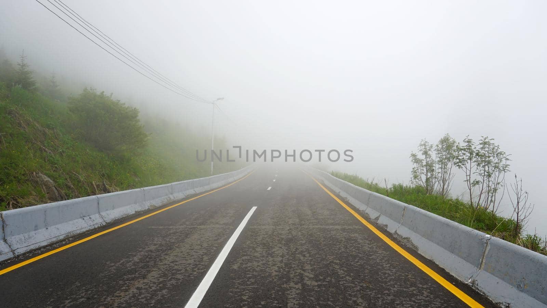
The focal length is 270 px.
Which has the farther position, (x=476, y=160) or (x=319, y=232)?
(x=476, y=160)

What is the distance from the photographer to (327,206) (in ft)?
32.6

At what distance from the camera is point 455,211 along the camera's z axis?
6812mm

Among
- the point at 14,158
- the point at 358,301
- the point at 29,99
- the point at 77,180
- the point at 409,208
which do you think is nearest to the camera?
the point at 358,301

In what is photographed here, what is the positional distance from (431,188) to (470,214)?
526 centimetres

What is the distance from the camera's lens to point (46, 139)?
11.5 meters

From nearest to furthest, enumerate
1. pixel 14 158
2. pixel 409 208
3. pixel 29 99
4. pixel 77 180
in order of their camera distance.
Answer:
pixel 409 208, pixel 14 158, pixel 77 180, pixel 29 99

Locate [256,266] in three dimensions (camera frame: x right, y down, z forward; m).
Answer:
(-0.25, 1.68, 4.04)

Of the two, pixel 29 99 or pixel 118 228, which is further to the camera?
pixel 29 99

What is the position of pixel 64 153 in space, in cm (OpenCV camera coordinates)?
(-892, -2, 1158)

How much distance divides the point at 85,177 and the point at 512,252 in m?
13.4

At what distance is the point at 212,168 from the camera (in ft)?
98.1

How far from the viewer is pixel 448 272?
387 cm

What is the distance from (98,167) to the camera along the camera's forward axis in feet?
41.5

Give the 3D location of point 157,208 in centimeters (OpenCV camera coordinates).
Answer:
(-396, 188, 927)

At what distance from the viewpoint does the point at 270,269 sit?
3.94 metres

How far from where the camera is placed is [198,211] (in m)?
8.81

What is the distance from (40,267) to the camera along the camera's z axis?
3.99m

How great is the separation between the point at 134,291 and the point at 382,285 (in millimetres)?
3049

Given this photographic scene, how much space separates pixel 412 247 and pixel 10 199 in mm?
10010

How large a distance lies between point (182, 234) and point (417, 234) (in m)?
4.81

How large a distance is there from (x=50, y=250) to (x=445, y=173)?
45.4ft

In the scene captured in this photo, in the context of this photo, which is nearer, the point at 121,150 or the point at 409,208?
the point at 409,208
